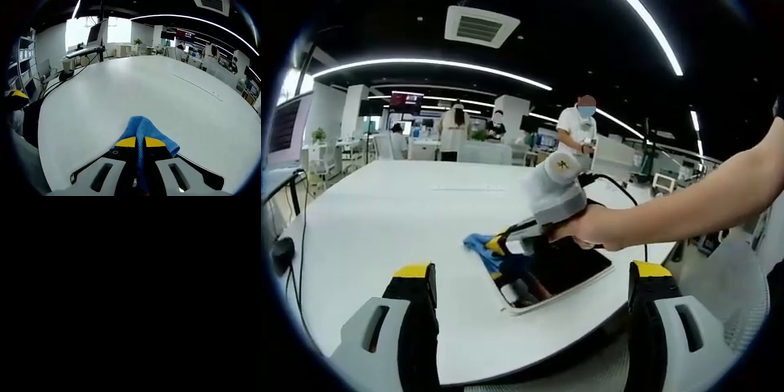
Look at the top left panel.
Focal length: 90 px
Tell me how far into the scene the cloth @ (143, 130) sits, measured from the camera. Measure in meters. 0.12
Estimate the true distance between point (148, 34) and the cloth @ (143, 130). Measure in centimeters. 683
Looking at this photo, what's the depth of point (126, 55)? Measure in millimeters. 4098
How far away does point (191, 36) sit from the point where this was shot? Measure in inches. 69
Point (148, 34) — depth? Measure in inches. 195
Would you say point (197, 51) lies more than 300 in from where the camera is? no
